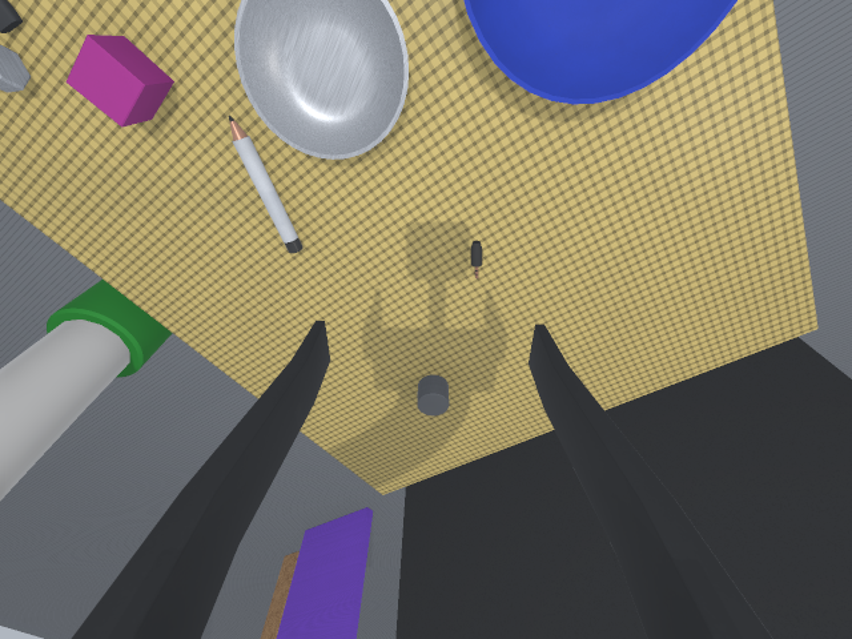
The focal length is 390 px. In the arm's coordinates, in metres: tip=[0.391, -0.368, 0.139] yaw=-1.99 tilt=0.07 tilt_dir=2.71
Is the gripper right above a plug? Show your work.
Plug: at (475, 256)
Spot straight below the gripper: (431, 208)
Error right in the image ≈ 0.039 m
Error up in the image ≈ -0.038 m
Image right, in the arm's axes = (cos(yaw), sin(yaw)) = (cos(-1.99), sin(-1.99)) = (-0.407, -0.913)
Image up, in the arm's axes = (-sin(yaw), cos(yaw)) = (0.913, -0.407)
Move = error right * image right + error up * image up = 0.039 * (-0.407, -0.913) + (-0.038) * (0.913, -0.407) = (-0.051, -0.020) m
New position = tip + move = (0.391, -0.368) + (-0.051, -0.020) = (0.340, -0.388) m
Length of the move = sqrt((-0.051)^2 + (-0.020)^2) = 0.055 m
Lined up (within 0.02 m)? 0.055 >= 0.02, so no
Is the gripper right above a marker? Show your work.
Marker: at (265, 187)
Spot straight below the gripper: (431, 208)
Error right in the image ≈ -0.132 m
Error up in the image ≈ 0.020 m
Image right, in the arm's axes = (cos(yaw), sin(yaw)) = (cos(-1.99), sin(-1.99)) = (-0.407, -0.913)
Image up, in the arm's axes = (-sin(yaw), cos(yaw)) = (0.913, -0.407)
Move = error right * image right + error up * image up = -0.132 * (-0.407, -0.913) + 0.020 * (0.913, -0.407) = (0.072, 0.112) m
New position = tip + move = (0.391, -0.368) + (0.072, 0.112) = (0.463, -0.256) m
Length of the move = sqrt(0.072^2 + 0.112^2) = 0.133 m
Lined up (within 0.02 m)? 0.133 >= 0.02, so no
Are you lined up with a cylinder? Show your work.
Cylinder: at (433, 396)
Spot straight below the gripper: (431, 208)
Error right in the image ≈ 0.004 m
Error up in the image ≈ -0.192 m
Image right, in the arm's axes = (cos(yaw), sin(yaw)) = (cos(-1.99), sin(-1.99)) = (-0.407, -0.913)
Image up, in the arm's axes = (-sin(yaw), cos(yaw)) = (0.913, -0.407)
Move = error right * image right + error up * image up = 0.004 * (-0.407, -0.913) + (-0.192) * (0.913, -0.407) = (-0.177, 0.074) m
New position = tip + move = (0.391, -0.368) + (-0.177, 0.074) = (0.214, -0.294) m
Length of the move = sqrt((-0.177)^2 + 0.074^2) = 0.192 m
Lined up (within 0.02 m)? 0.192 >= 0.02, so no
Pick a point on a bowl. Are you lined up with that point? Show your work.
Bowl: at (324, 71)
Spot straight below the gripper: (431, 208)
Error right in the image ≈ -0.076 m
Error up in the image ≈ 0.097 m
Image right, in the arm's axes = (cos(yaw), sin(yaw)) = (cos(-1.99), sin(-1.99)) = (-0.407, -0.913)
Image up, in the arm's axes = (-sin(yaw), cos(yaw)) = (0.913, -0.407)
Move = error right * image right + error up * image up = -0.076 * (-0.407, -0.913) + 0.097 * (0.913, -0.407) = (0.119, 0.030) m
New position = tip + move = (0.391, -0.368) + (0.119, 0.030) = (0.510, -0.338) m
Length of the move = sqrt(0.119^2 + 0.030^2) = 0.123 m
Lined up (within 0.02 m)? 0.123 >= 0.02, so no
